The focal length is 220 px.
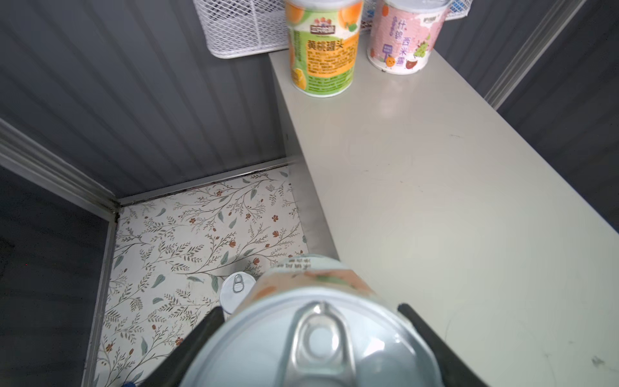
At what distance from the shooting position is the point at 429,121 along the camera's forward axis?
22.4 cm

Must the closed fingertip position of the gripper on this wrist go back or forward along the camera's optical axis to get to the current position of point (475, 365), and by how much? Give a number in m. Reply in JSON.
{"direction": "forward", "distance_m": 0.036}

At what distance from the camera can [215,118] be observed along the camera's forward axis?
1.656ft

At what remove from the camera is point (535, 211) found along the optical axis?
175 mm

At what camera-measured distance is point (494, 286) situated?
150 mm

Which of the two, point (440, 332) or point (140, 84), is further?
point (140, 84)

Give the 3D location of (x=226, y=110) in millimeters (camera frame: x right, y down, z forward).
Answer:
(-189, -179, 496)

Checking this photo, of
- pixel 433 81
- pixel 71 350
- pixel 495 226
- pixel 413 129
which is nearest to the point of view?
pixel 495 226

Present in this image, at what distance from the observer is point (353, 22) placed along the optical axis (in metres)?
0.19

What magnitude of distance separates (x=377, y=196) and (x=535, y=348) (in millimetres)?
130

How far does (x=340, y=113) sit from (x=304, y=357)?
8.35 inches

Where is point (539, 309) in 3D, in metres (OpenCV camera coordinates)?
(0.152, 0.071, 0.143)

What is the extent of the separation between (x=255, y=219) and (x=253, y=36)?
0.38m

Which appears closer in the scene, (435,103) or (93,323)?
(435,103)

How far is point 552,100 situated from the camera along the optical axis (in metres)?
0.58

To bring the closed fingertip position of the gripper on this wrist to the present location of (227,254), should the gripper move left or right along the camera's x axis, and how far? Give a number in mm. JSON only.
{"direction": "left", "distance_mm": 195}

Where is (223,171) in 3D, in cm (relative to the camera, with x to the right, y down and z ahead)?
(-26.0, -6.2, 65.5)

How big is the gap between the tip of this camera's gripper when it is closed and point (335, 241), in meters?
0.08

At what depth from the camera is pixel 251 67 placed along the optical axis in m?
0.43

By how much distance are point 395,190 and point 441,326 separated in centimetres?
9.6

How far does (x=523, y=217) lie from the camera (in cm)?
17.3

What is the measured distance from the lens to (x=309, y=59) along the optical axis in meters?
0.21

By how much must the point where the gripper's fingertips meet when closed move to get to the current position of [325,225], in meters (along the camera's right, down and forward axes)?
(0.014, -0.026, 0.086)

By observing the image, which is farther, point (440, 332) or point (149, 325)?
point (149, 325)

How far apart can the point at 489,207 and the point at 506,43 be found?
2.132ft

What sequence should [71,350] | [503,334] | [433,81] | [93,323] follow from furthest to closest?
[93,323], [71,350], [433,81], [503,334]

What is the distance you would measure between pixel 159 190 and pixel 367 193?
646mm
